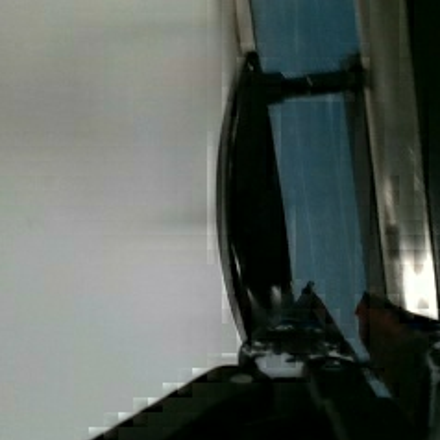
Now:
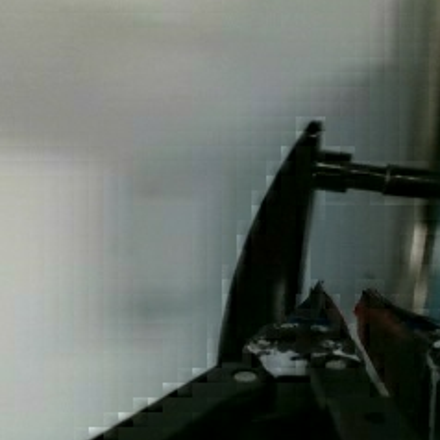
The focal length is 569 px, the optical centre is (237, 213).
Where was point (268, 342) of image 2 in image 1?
on the gripper
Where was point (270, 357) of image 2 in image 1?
on the gripper
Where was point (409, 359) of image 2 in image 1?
on the gripper
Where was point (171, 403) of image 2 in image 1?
on the gripper
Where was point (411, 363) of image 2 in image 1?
on the gripper
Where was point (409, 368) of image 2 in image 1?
on the gripper
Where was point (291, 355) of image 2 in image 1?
on the gripper
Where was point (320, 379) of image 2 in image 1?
on the gripper
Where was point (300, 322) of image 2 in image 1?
on the gripper
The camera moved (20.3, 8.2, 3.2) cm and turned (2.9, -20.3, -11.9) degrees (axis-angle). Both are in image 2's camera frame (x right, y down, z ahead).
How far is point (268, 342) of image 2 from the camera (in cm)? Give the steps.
Match in image 1: it moves with the camera, so can't triangulate
Estimated depth ≈ 12.9 cm
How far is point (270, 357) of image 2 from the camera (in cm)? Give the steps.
Match in image 1: it moves with the camera, so can't triangulate
Estimated depth ≈ 11.7 cm
